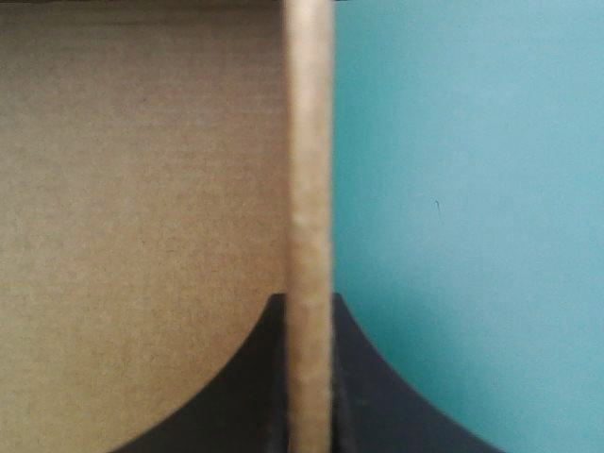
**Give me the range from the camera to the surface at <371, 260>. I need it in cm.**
38.4 cm

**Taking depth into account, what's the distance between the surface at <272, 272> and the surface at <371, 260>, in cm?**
24.5 cm

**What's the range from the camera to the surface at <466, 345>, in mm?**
342 mm

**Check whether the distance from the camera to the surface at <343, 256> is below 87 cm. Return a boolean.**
True

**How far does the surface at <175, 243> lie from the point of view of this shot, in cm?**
14.8 cm

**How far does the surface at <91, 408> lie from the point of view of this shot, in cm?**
15.5 cm

